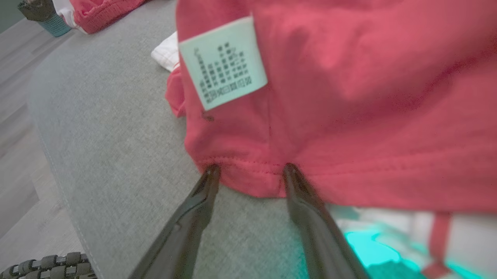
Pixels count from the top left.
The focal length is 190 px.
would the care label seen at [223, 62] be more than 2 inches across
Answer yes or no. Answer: no
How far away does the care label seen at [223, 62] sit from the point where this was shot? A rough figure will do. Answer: about 7 centimeters
